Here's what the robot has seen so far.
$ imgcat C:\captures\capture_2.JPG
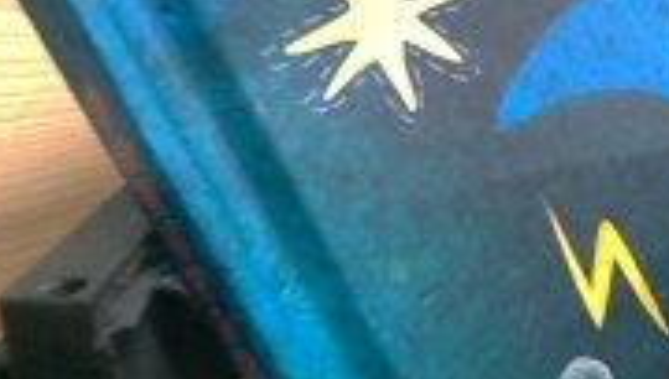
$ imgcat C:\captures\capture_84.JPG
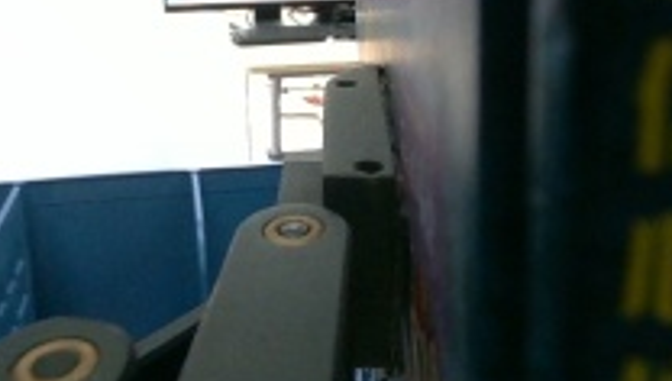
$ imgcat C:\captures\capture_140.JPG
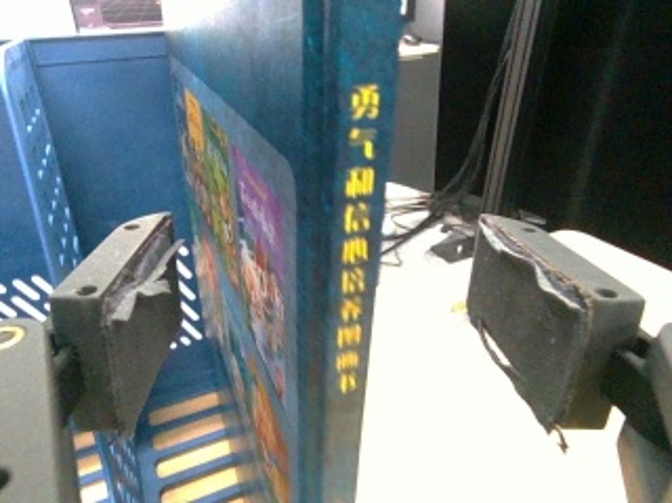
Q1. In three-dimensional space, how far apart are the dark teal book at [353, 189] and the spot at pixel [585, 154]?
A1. 1620 millimetres

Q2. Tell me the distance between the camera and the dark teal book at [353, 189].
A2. 59 millimetres

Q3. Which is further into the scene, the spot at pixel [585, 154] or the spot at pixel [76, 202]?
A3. the spot at pixel [585, 154]

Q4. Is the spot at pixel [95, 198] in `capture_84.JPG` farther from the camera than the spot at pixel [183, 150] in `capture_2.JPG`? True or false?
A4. true

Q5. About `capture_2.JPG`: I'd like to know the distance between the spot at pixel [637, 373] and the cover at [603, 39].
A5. 40 millimetres

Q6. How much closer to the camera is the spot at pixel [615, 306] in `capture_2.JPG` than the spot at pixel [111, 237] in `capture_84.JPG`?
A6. 267 millimetres

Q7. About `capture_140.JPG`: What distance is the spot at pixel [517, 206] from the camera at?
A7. 1686 millimetres

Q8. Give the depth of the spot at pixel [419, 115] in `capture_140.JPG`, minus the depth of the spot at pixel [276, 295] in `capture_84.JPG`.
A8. 1736 millimetres

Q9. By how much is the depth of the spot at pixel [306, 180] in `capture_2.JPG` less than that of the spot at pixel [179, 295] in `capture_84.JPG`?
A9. 298 millimetres

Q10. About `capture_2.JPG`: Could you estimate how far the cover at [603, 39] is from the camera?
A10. 90 millimetres

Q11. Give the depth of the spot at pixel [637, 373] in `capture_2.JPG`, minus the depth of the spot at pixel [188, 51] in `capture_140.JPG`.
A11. -71 millimetres

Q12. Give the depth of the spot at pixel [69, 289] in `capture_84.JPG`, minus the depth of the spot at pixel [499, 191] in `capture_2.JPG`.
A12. 277 millimetres

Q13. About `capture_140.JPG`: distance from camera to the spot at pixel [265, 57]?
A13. 73 millimetres

